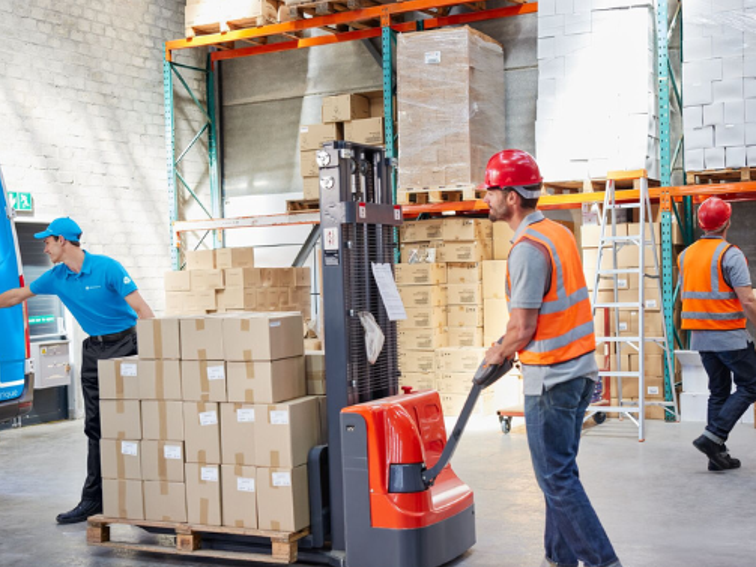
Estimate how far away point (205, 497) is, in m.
5.254
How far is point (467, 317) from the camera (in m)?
10.969
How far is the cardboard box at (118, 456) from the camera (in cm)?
552.7
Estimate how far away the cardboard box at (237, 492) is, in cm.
514.5
